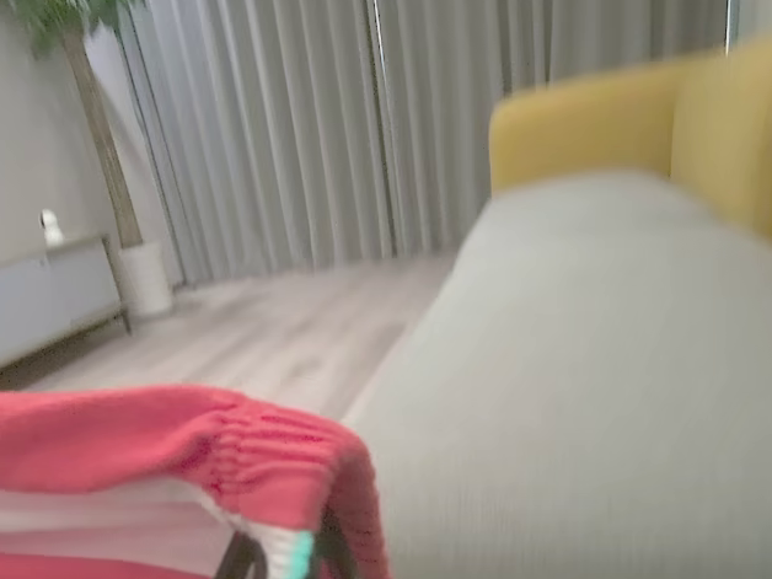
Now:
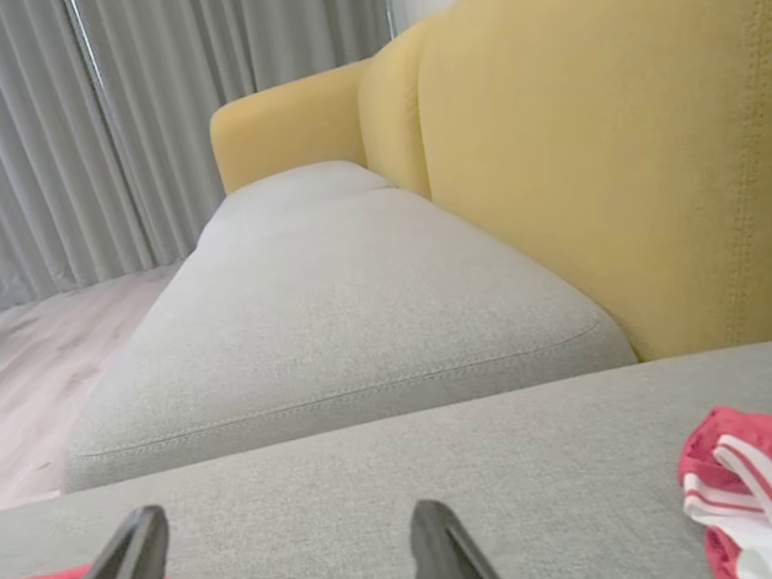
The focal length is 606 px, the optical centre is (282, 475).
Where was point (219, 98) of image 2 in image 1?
[504, 84]
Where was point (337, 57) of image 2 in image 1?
[653, 49]
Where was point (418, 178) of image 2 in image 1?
[758, 212]
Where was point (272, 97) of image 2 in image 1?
[572, 92]
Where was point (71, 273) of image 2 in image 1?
[311, 252]
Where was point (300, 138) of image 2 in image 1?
[594, 139]
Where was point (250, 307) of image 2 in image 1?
[559, 381]
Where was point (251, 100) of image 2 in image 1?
[545, 92]
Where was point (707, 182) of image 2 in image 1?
out of view
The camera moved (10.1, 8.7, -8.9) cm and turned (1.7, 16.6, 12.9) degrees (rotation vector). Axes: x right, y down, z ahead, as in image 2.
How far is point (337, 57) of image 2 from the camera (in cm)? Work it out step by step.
Same point in image 1: (653, 49)
Lens distortion: too large to triangulate
Estimated depth: about 302.6 cm
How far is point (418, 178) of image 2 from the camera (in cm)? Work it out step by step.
Same point in image 1: (758, 212)
Lens distortion: too large to triangulate
Estimated depth: about 145.0 cm
